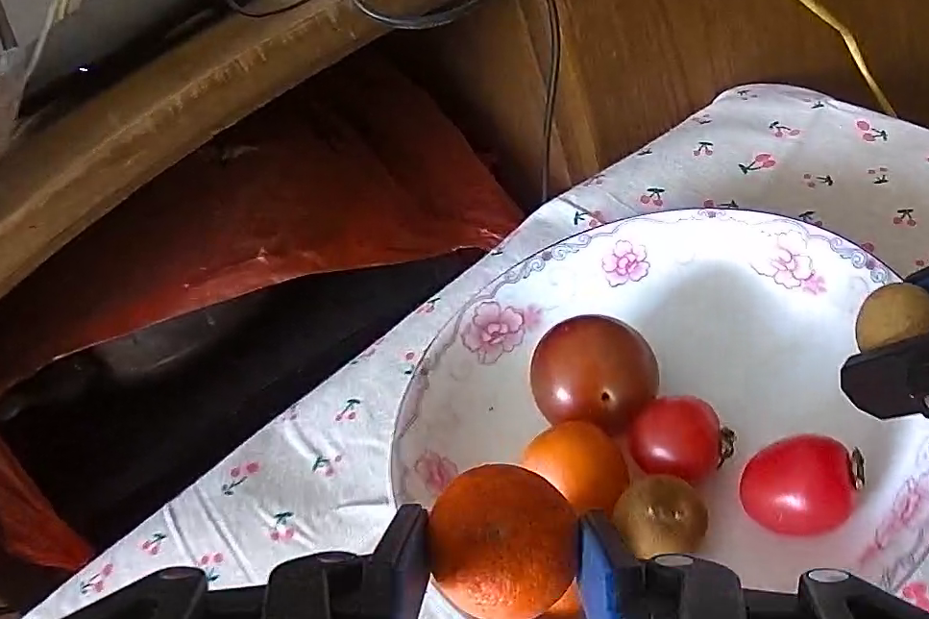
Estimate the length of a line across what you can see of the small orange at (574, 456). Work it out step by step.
Actual size ≈ 2.9 cm
Edge pixels: (544, 432), (620, 495)
Size in the image = √((620 − 544)² + (495 − 432)²) = 99 px
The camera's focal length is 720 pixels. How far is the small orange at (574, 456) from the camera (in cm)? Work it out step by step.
Distance from the camera = focal length × actual size ÷ size in the image = 720 × 2.9 ÷ 99 = 21.1 cm
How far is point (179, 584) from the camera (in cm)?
8.8
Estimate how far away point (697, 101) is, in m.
0.358
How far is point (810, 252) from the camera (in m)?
0.237
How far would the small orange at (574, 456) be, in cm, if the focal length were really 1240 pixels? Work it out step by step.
Distance from the camera = focal length × actual size ÷ size in the image = 1240 × 2.9 ÷ 99 = 36.3 cm
